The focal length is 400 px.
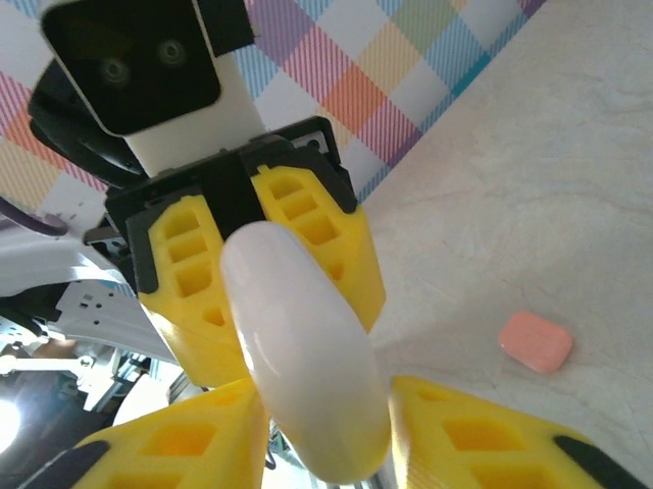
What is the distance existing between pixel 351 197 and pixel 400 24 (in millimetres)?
653

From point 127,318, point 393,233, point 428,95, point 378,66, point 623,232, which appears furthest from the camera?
point 428,95

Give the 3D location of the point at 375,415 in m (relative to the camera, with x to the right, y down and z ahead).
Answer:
(0.011, 0.036, 0.084)

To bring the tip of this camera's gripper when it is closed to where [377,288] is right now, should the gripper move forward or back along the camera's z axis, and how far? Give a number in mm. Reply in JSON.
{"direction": "forward", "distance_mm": 25}

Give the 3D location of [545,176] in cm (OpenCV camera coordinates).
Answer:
(25.8, -8.0, 45.9)

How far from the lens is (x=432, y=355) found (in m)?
0.451

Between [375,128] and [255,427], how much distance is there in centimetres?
71.1

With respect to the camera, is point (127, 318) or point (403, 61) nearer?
point (127, 318)

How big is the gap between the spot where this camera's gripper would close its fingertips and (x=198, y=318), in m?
0.036

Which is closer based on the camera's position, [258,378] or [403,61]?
[258,378]

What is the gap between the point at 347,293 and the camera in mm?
102

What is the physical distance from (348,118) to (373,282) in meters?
0.642

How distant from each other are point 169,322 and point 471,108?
0.644 meters

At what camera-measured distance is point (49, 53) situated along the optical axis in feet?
1.856

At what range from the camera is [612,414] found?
300 mm

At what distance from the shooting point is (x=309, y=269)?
0.084 meters

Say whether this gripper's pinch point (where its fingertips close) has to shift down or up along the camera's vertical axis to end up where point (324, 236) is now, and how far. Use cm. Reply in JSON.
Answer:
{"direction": "up", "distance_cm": 3.8}

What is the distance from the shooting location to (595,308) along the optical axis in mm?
347

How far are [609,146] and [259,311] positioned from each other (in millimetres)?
478

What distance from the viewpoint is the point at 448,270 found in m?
0.497

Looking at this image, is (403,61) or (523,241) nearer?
(523,241)

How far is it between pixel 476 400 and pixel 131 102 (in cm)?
12.7

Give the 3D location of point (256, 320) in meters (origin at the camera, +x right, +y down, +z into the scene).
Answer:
(-0.012, 0.014, 0.076)

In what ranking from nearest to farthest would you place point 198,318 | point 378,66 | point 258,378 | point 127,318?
point 258,378 < point 198,318 < point 127,318 < point 378,66

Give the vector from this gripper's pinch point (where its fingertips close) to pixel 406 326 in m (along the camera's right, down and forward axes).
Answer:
(0.104, 0.066, 0.408)

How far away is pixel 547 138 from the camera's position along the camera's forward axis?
0.486 metres

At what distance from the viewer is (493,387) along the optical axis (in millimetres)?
379
